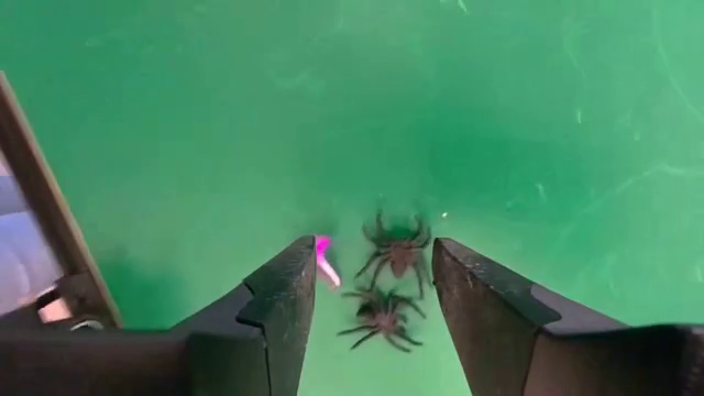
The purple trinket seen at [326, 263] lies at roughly 6 inches from the camera.
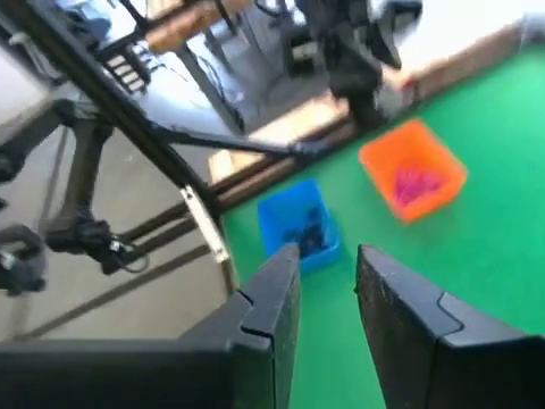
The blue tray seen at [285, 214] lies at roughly 26 inches from the camera.
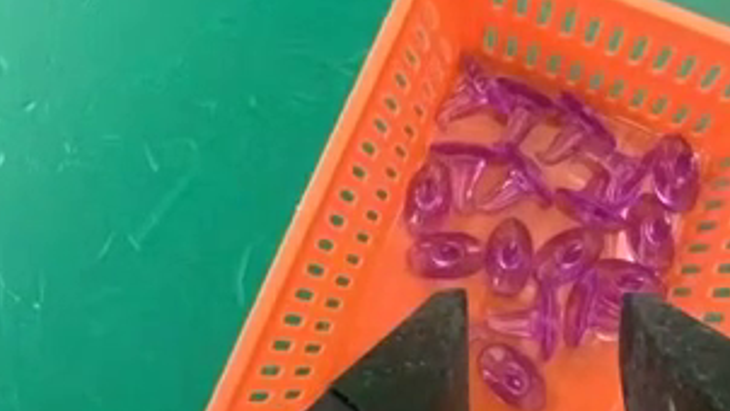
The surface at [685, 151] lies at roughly 9 inches from the camera.
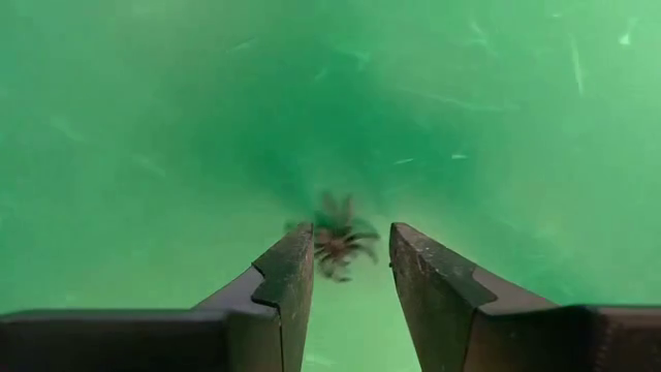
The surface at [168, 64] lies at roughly 4 inches from the camera.
